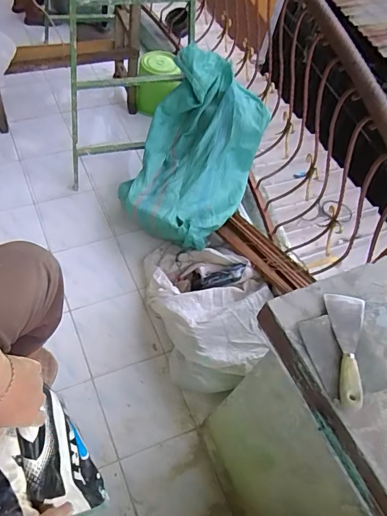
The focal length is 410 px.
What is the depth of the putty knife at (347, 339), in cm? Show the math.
Opposite edges: (344, 295), (344, 408)
Real size across the view: about 18.8 cm
Size in pixels = 408 - 295 = 113 px
Depth = focal length * real size / size in pixels = 410 * 18.8 / 113 = 68.2 cm
